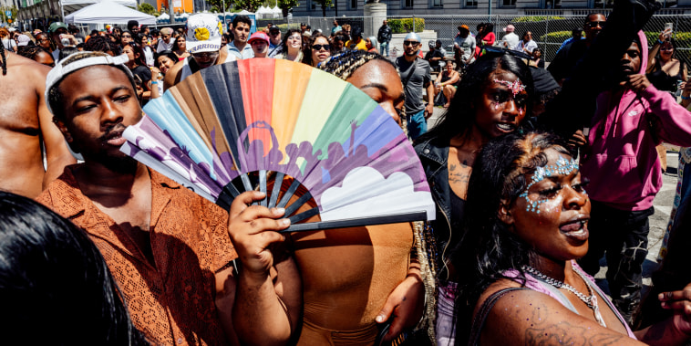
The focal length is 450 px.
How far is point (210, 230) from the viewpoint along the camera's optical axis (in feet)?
5.62

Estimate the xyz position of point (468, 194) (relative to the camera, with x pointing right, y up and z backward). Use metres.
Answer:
(0.50, -0.09, -1.83)

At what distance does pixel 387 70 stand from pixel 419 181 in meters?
0.74

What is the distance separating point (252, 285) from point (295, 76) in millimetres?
711

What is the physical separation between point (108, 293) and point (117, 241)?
2.37 ft

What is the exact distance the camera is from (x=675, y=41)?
43.4 feet

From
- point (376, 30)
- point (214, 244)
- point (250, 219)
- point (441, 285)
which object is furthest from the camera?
point (376, 30)

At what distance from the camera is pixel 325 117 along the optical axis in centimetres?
157

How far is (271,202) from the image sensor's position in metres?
1.48

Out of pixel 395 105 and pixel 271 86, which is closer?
pixel 271 86

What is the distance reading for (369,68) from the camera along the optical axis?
207 centimetres

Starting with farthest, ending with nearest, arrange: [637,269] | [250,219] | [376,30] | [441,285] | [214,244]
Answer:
[376,30]
[637,269]
[441,285]
[214,244]
[250,219]

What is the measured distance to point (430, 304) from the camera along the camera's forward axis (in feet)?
6.66

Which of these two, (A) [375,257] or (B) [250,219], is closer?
(B) [250,219]

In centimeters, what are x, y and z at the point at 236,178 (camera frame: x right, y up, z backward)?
(-37, -2, -155)

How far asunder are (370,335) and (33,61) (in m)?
2.70

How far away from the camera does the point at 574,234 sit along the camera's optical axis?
1.62m

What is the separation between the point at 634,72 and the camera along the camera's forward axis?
3.13 m

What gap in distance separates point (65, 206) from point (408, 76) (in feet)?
20.3

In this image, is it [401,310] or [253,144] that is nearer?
[253,144]

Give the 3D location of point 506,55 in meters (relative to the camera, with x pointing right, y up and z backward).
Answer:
(0.90, 0.66, -2.52)

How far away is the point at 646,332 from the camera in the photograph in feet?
5.75

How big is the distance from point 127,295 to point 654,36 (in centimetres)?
1908
